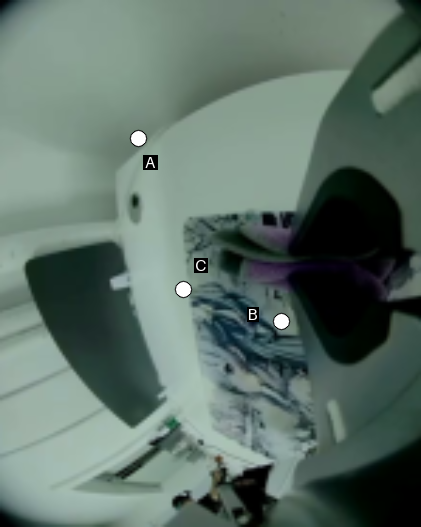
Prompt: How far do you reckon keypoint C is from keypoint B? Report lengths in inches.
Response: 6.3 inches.

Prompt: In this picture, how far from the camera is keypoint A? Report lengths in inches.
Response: 13.3 inches.

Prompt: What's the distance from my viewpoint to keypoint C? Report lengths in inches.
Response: 9.6 inches.

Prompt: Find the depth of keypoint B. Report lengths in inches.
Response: 5.8 inches.

